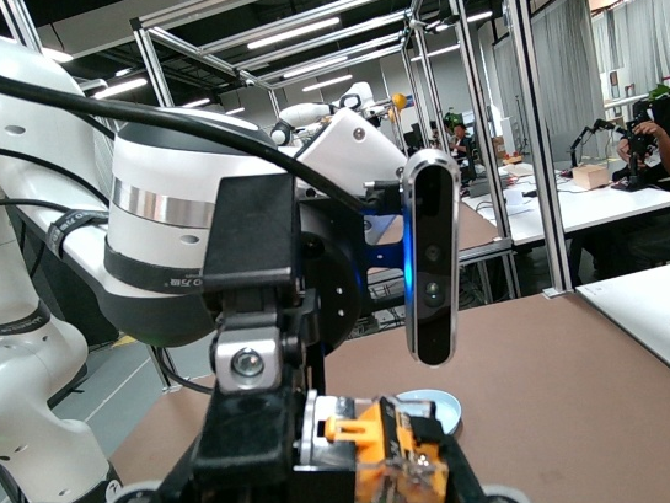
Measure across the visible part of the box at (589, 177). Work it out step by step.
Physical size ≈ 18.8 cm
Edges: (573, 177), (609, 177)
Size in pixels = 609 - 573 = 36 px
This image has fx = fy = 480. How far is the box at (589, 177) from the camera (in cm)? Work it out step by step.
Distance from the camera = focal length * physical size / size in pixels = 480 * 18.8 / 36 = 250.7 cm
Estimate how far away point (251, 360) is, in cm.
12.7
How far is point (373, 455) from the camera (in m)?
0.122
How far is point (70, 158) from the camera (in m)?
0.413
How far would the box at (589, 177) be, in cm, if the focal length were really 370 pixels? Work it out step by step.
Distance from the camera = focal length * physical size / size in pixels = 370 * 18.8 / 36 = 193.2 cm
